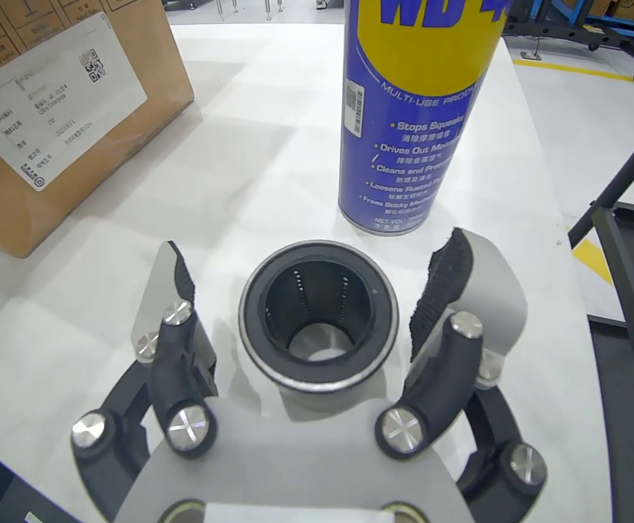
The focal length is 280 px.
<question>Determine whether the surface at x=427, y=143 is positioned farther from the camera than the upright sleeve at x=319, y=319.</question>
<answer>No</answer>
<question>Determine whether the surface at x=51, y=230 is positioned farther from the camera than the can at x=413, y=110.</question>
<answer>Yes</answer>
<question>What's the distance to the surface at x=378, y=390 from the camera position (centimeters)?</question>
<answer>Roughly 14.4 cm</answer>
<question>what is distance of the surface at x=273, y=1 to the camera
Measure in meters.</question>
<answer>Roughly 2.864 m</answer>
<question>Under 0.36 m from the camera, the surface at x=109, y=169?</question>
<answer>Yes</answer>
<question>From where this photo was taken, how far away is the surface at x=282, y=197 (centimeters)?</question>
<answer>Roughly 21.6 cm</answer>
